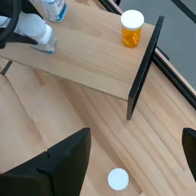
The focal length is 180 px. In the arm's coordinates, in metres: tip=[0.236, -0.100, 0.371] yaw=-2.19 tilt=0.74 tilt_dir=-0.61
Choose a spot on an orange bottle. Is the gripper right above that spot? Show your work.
Orange bottle: pixel (131, 28)
Going straight down, the gripper lands at: (127, 165)
Error right in the image ≈ 0.006 m
Error up in the image ≈ 0.235 m
Image right, in the arm's axes = (cos(yaw), sin(yaw)) = (cos(-2.19), sin(-2.19)) = (-0.580, -0.814)
Image up, in the arm's axes = (-sin(yaw), cos(yaw)) = (0.814, -0.580)
Move = error right · image right + error up · image up = 0.006 · (-0.580, -0.814) + 0.235 · (0.814, -0.580) = (0.188, -0.141) m
Target = tip + move = (0.236, -0.100) + (0.188, -0.141) = (0.424, -0.241) m
Length of the move = √(0.188² + (-0.141)²) = 0.235 m
Lined up (within 0.02 m)? 0.235 ≥ 0.02, so no
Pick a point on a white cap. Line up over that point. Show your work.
White cap: pixel (118, 179)
Going straight down, the gripper lands at: (127, 165)
Error right in the image ≈ -0.020 m
Error up in the image ≈ -0.030 m
Image right, in the arm's axes = (cos(yaw), sin(yaw)) = (cos(-2.19), sin(-2.19)) = (-0.580, -0.814)
Image up, in the arm's axes = (-sin(yaw), cos(yaw)) = (0.814, -0.580)
Move = error right · image right + error up · image up = -0.020 · (-0.580, -0.814) + (-0.030) · (0.814, -0.580) = (-0.013, 0.034) m
Target = tip + move = (0.236, -0.100) + (-0.013, 0.034) = (0.223, -0.066) m
Length of the move = √((-0.013)² + 0.034²) = 0.036 m
Already lined up (within 0.02 m)? 0.036 ≥ 0.02, so no
